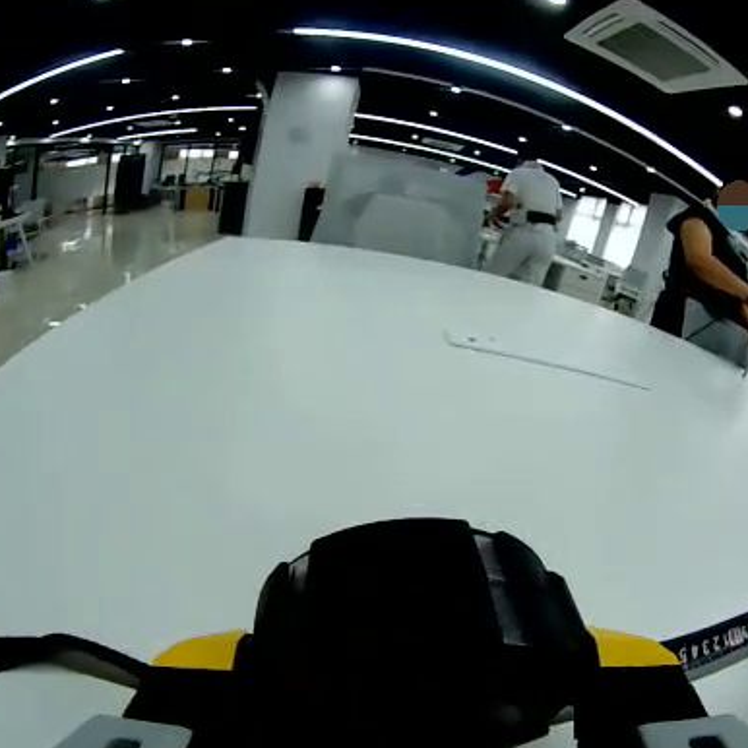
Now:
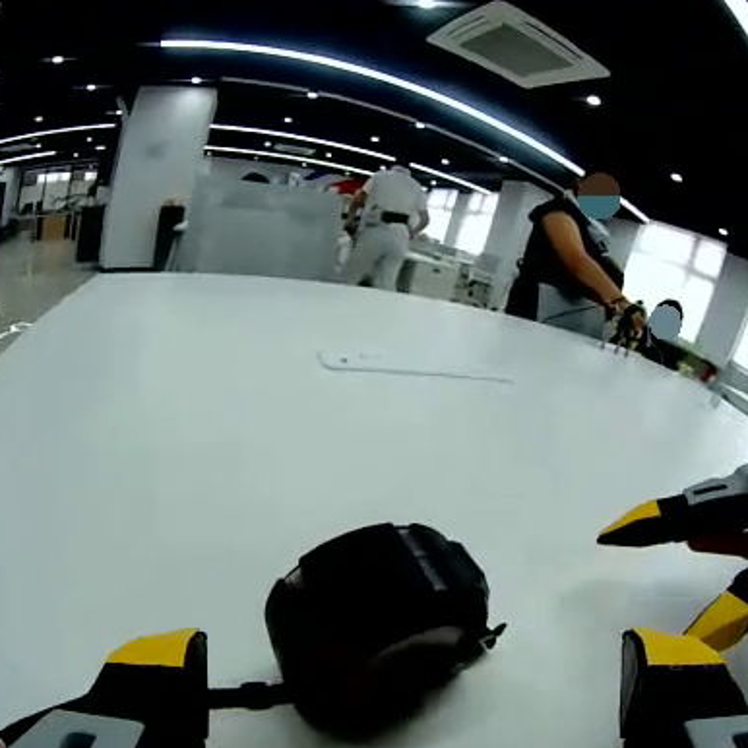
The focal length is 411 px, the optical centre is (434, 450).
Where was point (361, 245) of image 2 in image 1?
[507, 243]
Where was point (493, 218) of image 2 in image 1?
[640, 230]
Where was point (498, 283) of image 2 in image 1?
[645, 299]
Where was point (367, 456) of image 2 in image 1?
[478, 443]
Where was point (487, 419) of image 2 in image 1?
[622, 426]
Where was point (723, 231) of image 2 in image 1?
out of view
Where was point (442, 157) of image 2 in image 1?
[590, 164]
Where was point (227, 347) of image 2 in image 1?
[347, 313]
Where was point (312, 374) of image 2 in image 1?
[435, 351]
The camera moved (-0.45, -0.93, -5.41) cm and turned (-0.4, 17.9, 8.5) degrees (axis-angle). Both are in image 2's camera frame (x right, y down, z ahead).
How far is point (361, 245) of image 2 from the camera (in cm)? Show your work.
Match in image 1: (507, 243)
Lens distortion: too large to triangulate
Depth by eye ≈ 226.4 cm
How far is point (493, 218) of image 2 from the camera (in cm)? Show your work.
Match in image 1: (640, 230)
Lens distortion: too large to triangulate
Depth by eye ≈ 557.9 cm
